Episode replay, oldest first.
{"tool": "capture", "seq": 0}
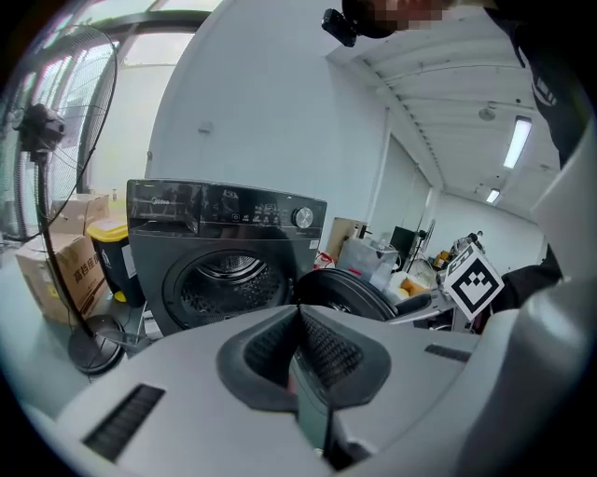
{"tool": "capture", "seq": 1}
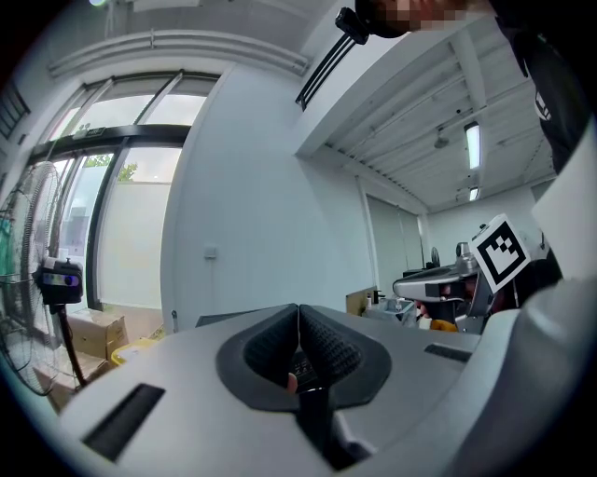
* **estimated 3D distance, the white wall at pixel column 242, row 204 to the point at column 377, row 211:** 7.9 ft
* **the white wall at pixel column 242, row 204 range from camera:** 4.0 ft
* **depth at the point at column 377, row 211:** 8.2 ft
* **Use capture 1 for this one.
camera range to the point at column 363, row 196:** 7.1 ft
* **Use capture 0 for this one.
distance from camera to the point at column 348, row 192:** 5.2 ft
